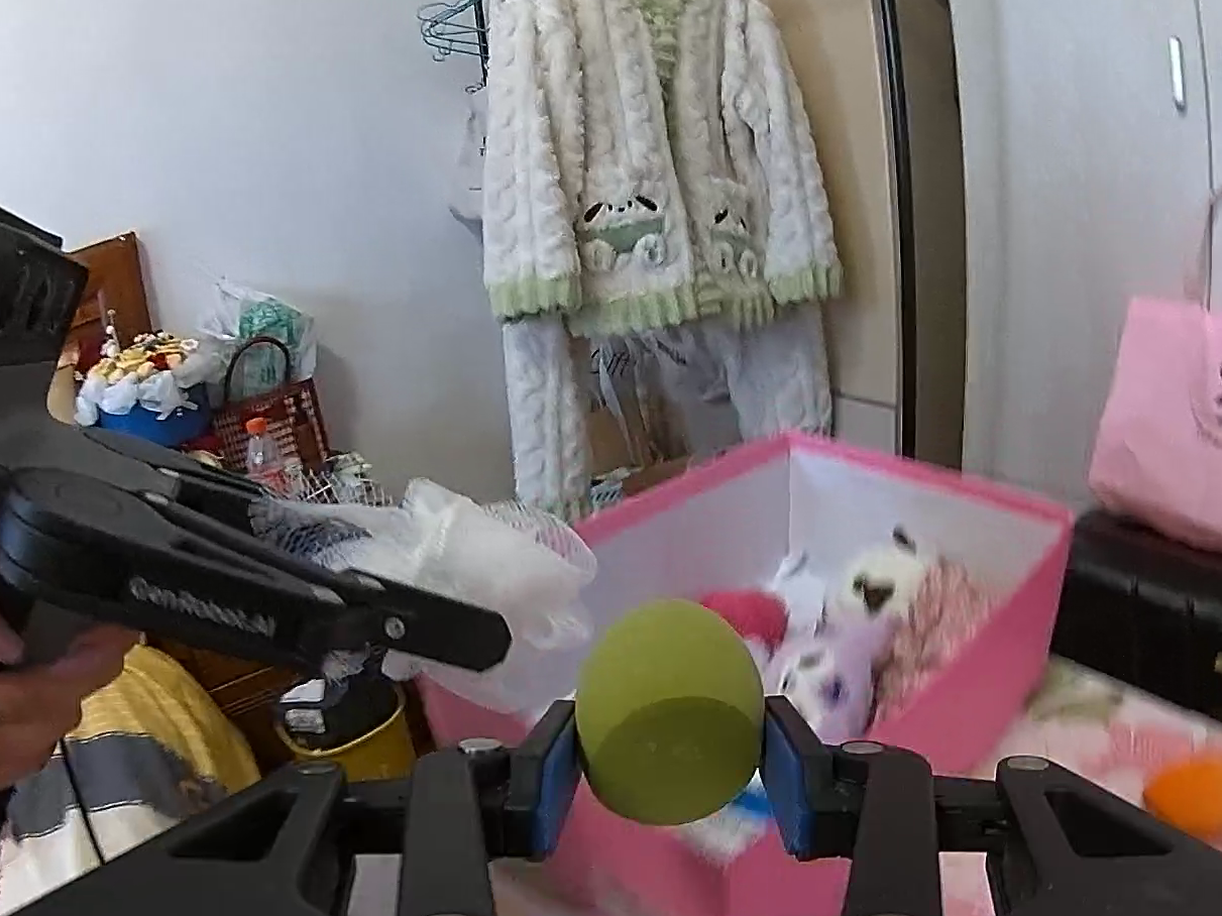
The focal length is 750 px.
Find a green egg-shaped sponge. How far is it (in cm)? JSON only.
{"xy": [668, 687], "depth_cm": 12.5}
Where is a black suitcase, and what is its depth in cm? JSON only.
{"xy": [1212, 633], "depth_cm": 66.3}
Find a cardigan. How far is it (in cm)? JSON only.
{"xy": [652, 191], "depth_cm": 95.7}
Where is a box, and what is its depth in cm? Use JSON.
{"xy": [718, 528], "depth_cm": 47.0}
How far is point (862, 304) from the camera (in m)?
1.210
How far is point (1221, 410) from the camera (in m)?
0.672
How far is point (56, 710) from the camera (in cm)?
15.7
